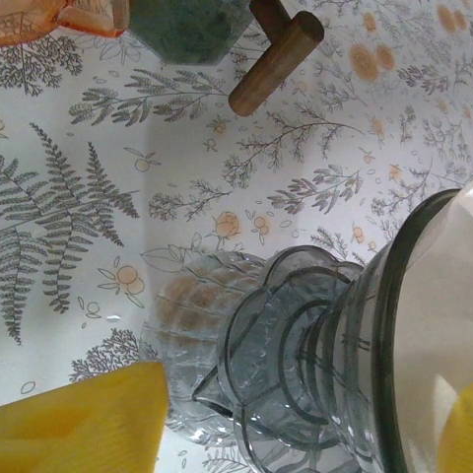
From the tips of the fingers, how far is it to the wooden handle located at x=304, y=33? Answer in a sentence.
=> Distance from the claw tips to the wooden handle located at x=304, y=33 is estimated at 17.8 centimetres.
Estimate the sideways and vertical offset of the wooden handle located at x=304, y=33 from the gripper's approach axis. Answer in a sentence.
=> The in-plane displacement from the gripper axis to the wooden handle located at x=304, y=33 amounts to 0.8 centimetres to the right and 8.0 centimetres up.
